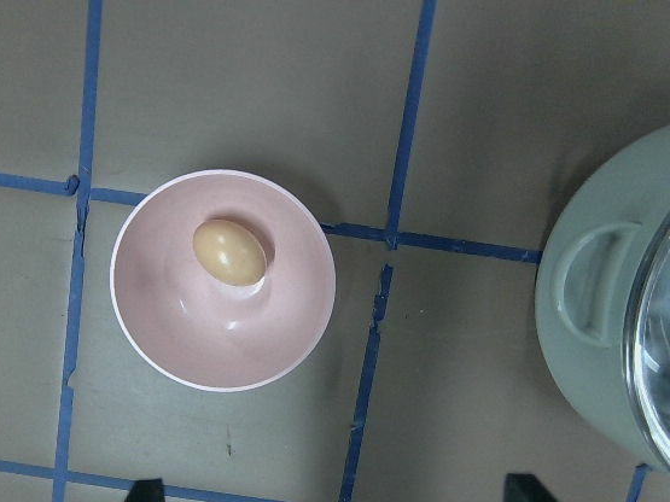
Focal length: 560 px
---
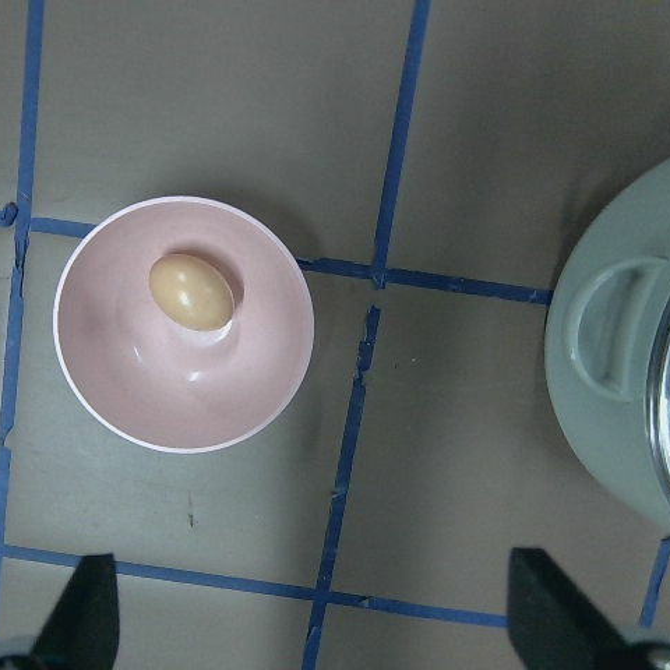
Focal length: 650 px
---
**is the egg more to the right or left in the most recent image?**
left

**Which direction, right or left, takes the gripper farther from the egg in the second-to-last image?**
right

